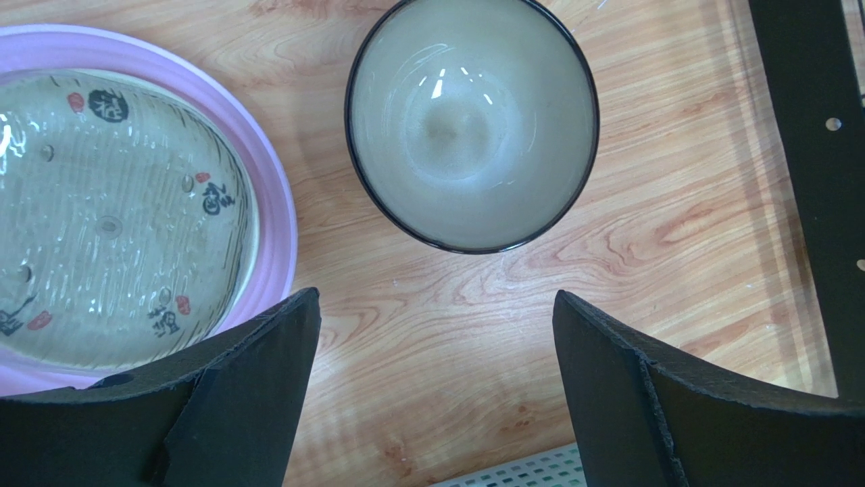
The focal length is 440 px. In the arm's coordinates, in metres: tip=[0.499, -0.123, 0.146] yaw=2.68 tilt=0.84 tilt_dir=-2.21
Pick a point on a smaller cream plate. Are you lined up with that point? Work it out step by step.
Smaller cream plate: at (112, 214)
Where the gripper would land if lowered vertically: (396, 266)
Error right in the image ~ -0.153 m
Error up in the image ~ 0.030 m
Image right, in the arm's axes = (cos(yaw), sin(yaw)) = (cos(2.68), sin(2.68)) = (-0.895, 0.445)
Image up, in the arm's axes = (-sin(yaw), cos(yaw)) = (-0.445, -0.895)
Move = error right * image right + error up * image up = -0.153 * (-0.895, 0.445) + 0.030 * (-0.445, -0.895) = (0.124, -0.095) m
Goal = tip + move = (0.499, -0.123) + (0.124, -0.095) = (0.623, -0.218) m
Distance to move = sqrt(0.124**2 + (-0.095)**2) = 0.156 m
Lined up (within 0.02 m)? 0.156 >= 0.02, so no
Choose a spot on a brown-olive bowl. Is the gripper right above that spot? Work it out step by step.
Brown-olive bowl: at (472, 122)
Where the gripper would land if lowered vertically: (396, 266)
Error right in the image ~ 0.044 m
Error up in the image ~ 0.089 m
Image right, in the arm's axes = (cos(yaw), sin(yaw)) = (cos(2.68), sin(2.68)) = (-0.895, 0.445)
Image up, in the arm's axes = (-sin(yaw), cos(yaw)) = (-0.445, -0.895)
Move = error right * image right + error up * image up = 0.044 * (-0.895, 0.445) + 0.089 * (-0.445, -0.895) = (-0.079, -0.060) m
Goal = tip + move = (0.499, -0.123) + (-0.079, -0.060) = (0.420, -0.183) m
Distance to move = sqrt((-0.079)**2 + (-0.060)**2) = 0.099 m
Lined up (within 0.02 m)? 0.099 >= 0.02, so no
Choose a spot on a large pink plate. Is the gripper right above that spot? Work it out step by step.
Large pink plate: at (276, 218)
Where the gripper would land if lowered vertically: (396, 266)
Error right in the image ~ -0.068 m
Error up in the image ~ 0.029 m
Image right, in the arm's axes = (cos(yaw), sin(yaw)) = (cos(2.68), sin(2.68)) = (-0.895, 0.445)
Image up, in the arm's axes = (-sin(yaw), cos(yaw)) = (-0.445, -0.895)
Move = error right * image right + error up * image up = -0.068 * (-0.895, 0.445) + 0.029 * (-0.445, -0.895) = (0.048, -0.056) m
Goal = tip + move = (0.499, -0.123) + (0.048, -0.056) = (0.547, -0.179) m
Distance to move = sqrt(0.048**2 + (-0.056)**2) = 0.074 m
Lined up (within 0.02 m)? 0.074 >= 0.02, so no
